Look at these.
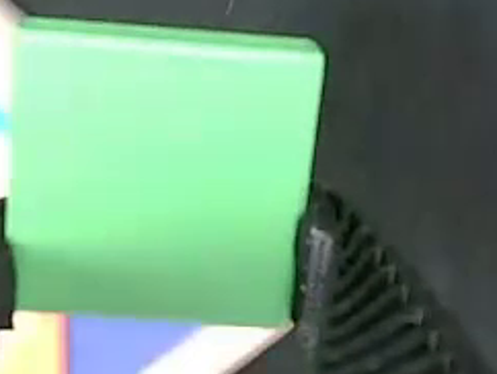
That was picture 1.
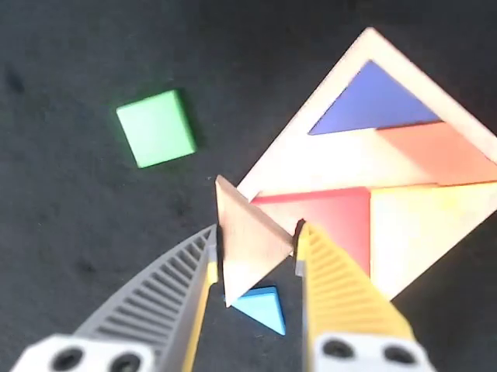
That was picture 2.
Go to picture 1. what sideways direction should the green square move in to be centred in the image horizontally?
right
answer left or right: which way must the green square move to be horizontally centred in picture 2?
right
